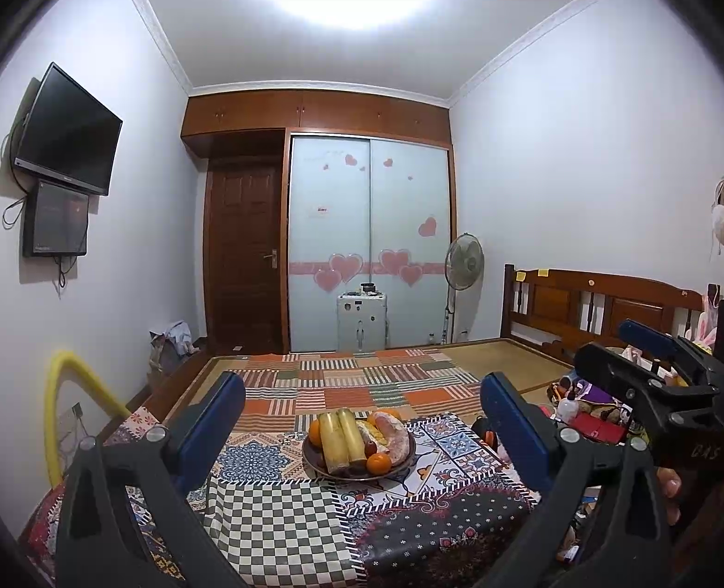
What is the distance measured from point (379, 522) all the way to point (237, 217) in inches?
115.82

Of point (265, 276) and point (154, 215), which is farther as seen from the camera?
point (265, 276)

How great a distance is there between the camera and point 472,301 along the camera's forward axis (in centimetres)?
225.9

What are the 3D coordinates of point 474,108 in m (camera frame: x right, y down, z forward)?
(0.978, -1.621, 1.965)

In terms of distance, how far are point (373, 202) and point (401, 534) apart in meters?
2.361

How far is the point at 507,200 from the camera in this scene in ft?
5.812

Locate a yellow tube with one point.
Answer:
[51, 411]

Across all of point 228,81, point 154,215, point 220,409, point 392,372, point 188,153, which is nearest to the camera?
point 220,409

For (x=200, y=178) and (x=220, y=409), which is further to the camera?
(x=200, y=178)

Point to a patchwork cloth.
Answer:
(279,532)

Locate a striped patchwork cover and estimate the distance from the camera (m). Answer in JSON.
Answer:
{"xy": [363, 378], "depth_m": 1.231}

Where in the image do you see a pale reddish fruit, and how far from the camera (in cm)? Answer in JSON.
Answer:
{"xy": [394, 436], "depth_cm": 42.5}

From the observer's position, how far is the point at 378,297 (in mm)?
2040

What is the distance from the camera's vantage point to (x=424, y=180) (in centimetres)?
241.8

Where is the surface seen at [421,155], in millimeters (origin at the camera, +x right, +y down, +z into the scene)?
(554, -1288, 2389)

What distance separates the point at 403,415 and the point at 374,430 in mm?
528

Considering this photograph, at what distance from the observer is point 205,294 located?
8.834 ft

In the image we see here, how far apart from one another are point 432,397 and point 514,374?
479mm

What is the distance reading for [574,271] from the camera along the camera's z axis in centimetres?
120.8

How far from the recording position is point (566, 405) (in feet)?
2.073

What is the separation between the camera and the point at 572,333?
1.214 metres

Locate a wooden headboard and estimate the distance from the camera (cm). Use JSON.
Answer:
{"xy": [596, 308], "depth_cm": 109.1}
